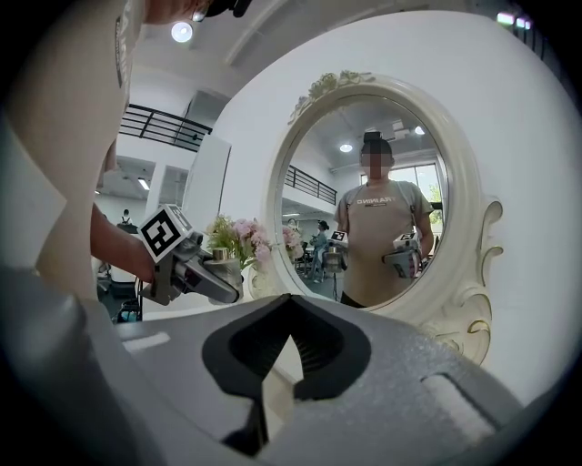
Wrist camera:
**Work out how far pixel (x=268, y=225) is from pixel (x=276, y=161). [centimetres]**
22cm.

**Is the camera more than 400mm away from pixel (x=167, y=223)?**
No.

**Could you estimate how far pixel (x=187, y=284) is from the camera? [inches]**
7in.

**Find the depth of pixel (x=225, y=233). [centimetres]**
39cm.

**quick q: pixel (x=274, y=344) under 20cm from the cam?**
Yes.

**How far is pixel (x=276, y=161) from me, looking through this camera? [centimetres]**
44cm.

